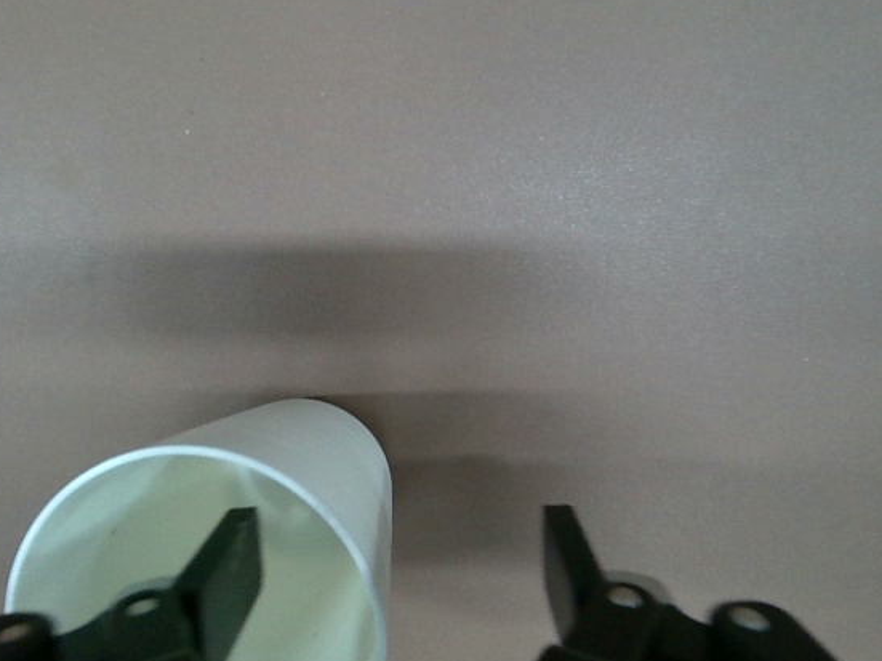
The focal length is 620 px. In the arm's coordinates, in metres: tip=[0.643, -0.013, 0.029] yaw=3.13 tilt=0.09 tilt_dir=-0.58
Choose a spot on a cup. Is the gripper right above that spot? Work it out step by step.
Cup: at (296, 460)
Spot straight below the gripper: (399, 528)
Error right in the image ≈ -0.015 m
Error up in the image ≈ 0.031 m
Image right, in the arm's axes = (cos(yaw), sin(yaw)) = (cos(3.13), sin(3.13)) = (-1.000, 0.012)
Image up, in the arm's axes = (-sin(yaw), cos(yaw)) = (-0.012, -1.000)
Move = error right × image right + error up × image up = -0.015 × (-1.000, 0.012) + 0.031 × (-0.012, -1.000) = (0.015, -0.031) m
Target = tip + move = (0.643, -0.013) + (0.015, -0.031) = (0.658, -0.044) m
Distance to move = √(0.015² + (-0.031)²) = 0.034 m
Lined up (within 0.02 m)? 0.034 ≥ 0.02, so no
